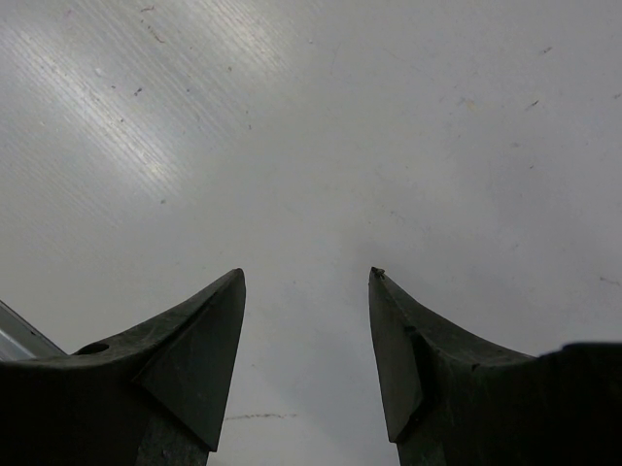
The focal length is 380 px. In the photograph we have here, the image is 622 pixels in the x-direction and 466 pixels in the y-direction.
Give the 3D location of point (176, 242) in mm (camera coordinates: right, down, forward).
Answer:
(-102, 8, 272)

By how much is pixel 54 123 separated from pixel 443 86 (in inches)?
10.41

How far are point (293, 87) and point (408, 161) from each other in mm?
94

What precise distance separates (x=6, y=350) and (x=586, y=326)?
444mm

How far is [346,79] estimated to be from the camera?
257mm

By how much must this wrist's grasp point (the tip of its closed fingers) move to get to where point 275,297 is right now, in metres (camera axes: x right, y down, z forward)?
(-0.027, 0.031, 0.134)

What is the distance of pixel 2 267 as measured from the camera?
10.65 inches

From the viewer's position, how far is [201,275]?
27.8cm

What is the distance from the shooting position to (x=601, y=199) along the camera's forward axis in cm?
28.1

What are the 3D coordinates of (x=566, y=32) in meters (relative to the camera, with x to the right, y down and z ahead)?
(0.169, -0.136, 0.258)

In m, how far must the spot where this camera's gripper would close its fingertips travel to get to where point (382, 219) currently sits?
0.139

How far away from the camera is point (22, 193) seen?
261mm

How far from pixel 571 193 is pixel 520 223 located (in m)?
0.043

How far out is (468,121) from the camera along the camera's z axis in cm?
26.6

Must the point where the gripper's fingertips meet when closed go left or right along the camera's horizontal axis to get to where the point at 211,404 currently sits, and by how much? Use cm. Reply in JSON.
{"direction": "left", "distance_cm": 2.4}

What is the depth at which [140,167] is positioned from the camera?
0.262 metres

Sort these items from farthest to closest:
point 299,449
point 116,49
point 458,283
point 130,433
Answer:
point 299,449, point 458,283, point 116,49, point 130,433

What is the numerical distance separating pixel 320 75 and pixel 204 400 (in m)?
0.218

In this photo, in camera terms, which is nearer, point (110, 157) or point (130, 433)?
point (130, 433)

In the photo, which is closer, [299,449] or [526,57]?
[526,57]

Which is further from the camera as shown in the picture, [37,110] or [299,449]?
[299,449]

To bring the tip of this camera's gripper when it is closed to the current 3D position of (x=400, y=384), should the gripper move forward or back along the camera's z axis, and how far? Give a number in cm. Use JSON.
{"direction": "back", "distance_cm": 6.0}

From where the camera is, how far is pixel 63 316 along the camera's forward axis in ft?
0.915

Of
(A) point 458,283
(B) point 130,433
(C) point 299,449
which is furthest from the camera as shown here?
(C) point 299,449

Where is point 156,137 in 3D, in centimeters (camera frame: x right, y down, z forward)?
(-11.0, -6.4, 25.9)

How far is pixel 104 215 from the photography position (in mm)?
266

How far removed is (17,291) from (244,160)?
0.191 m
